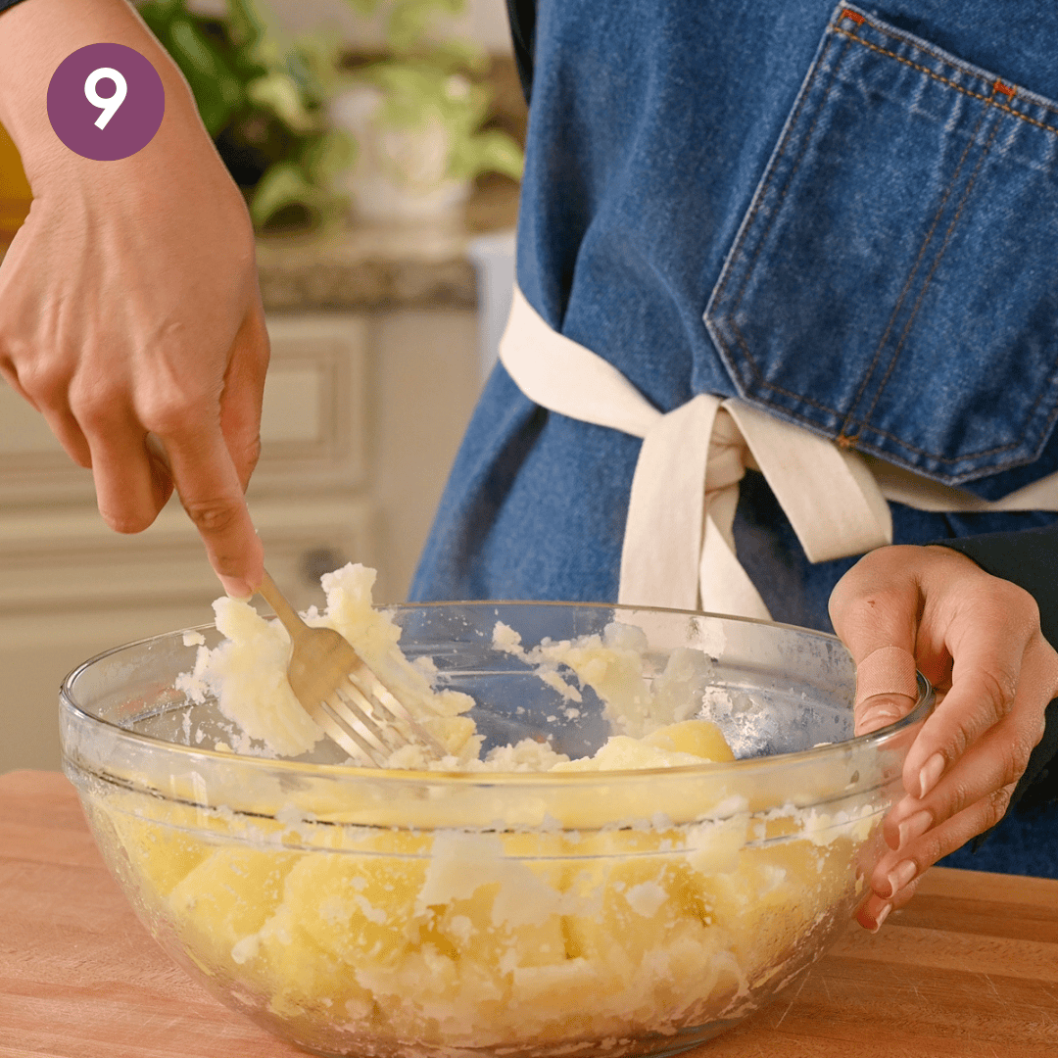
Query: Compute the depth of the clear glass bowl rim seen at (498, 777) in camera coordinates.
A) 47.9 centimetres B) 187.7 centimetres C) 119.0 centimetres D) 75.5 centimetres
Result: A)
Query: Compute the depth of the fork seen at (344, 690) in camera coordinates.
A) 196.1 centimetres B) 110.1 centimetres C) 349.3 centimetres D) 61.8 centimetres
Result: D)
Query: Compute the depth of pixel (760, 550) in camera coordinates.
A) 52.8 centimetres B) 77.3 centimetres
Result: B)
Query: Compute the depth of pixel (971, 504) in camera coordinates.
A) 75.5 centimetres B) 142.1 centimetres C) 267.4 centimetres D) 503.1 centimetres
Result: A)
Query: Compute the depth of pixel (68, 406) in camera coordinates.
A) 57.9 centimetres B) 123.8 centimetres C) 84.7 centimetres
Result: A)
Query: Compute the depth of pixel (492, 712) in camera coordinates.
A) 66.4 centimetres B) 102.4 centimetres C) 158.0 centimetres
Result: A)
